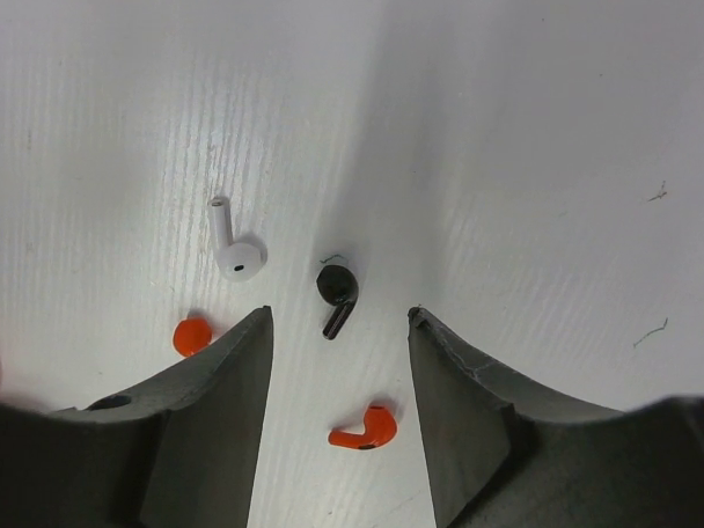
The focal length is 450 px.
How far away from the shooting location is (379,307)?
7.35 inches

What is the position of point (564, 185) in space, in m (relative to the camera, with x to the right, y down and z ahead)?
(0.079, -0.029, 0.168)

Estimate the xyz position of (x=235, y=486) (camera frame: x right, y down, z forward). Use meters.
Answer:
(-0.024, 0.047, 0.094)

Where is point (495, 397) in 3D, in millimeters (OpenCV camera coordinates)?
(24, 23, 77)

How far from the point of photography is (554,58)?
0.503ft

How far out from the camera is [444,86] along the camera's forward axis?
0.157 metres

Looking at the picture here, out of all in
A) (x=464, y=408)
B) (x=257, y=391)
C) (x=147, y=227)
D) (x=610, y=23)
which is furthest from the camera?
(x=147, y=227)

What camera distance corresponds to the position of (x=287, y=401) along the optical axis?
8.01 inches

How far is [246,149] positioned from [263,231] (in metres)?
0.031

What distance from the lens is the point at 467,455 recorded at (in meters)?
0.078

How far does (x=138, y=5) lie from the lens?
150 mm

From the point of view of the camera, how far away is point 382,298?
0.185m

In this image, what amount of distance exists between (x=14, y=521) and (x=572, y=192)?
17.9cm

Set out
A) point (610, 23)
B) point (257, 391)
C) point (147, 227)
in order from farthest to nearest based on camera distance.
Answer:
point (147, 227) > point (610, 23) > point (257, 391)

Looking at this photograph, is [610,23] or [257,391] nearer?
[257,391]

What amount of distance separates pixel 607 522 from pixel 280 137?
0.149 meters

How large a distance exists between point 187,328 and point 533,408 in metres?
0.149

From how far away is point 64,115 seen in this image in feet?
0.535

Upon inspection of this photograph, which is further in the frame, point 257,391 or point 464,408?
point 257,391

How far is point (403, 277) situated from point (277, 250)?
0.051 metres

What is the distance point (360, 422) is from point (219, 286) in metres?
0.089

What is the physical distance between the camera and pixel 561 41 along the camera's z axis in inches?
5.96
